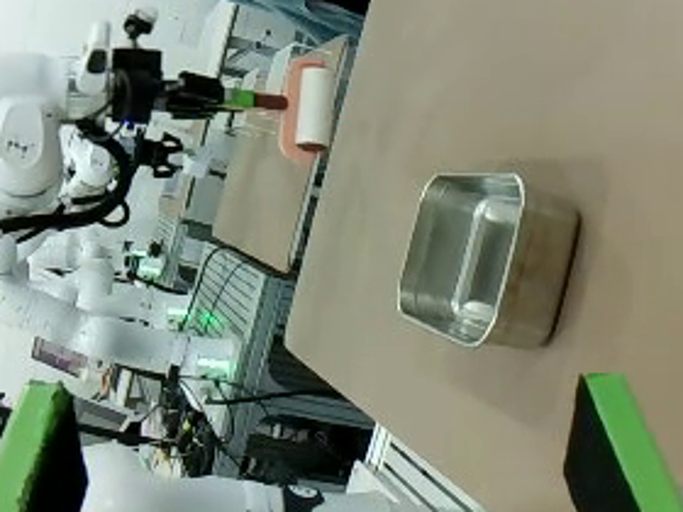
depth check: pixel <6, 88> vs pixel <508, 454>, which is farther
pixel <6, 88>
Range to pixel <296, 257>?
roughly 2.06 m
Which of pixel <247, 154> and pixel <279, 349> is at the greater distance from the camera?
pixel <247, 154>
Is pixel <196, 362> less than 1 m out from the lens?
no
Is pixel <315, 447> at less than 6.5 m from the camera?
yes
How much is the distance from pixel <196, 362> to pixel <6, 88>?
roughly 1.26 m
